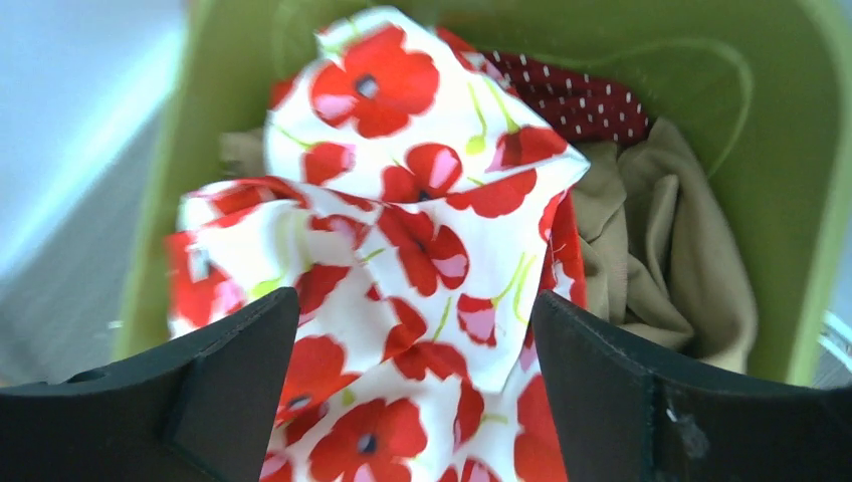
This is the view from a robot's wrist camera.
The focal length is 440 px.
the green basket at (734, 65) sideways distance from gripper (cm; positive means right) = 14.6
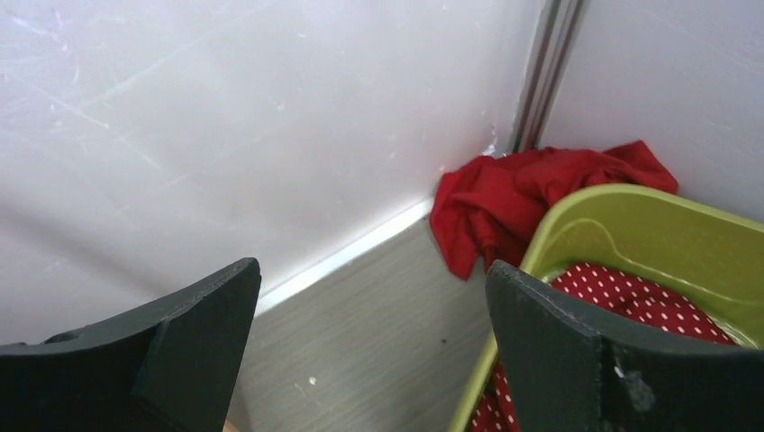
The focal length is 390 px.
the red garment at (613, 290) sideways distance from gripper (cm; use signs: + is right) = 24.9
